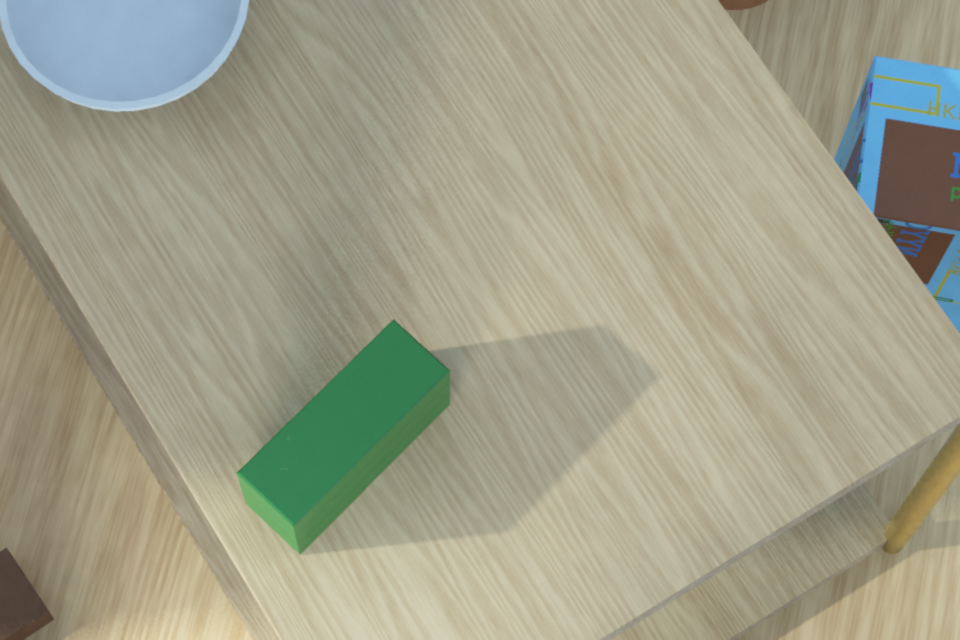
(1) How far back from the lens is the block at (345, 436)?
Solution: From the lens, the block at (345, 436) is about 0.847 meters away.
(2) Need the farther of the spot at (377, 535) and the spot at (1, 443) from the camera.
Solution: When the spot at (377, 535) and the spot at (1, 443) are compared by camera distance, the farther is the spot at (1, 443).
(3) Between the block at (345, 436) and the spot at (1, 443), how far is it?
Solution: The segment joining the spot at (1, 443) and the block at (345, 436) has a length of 0.336 meters.
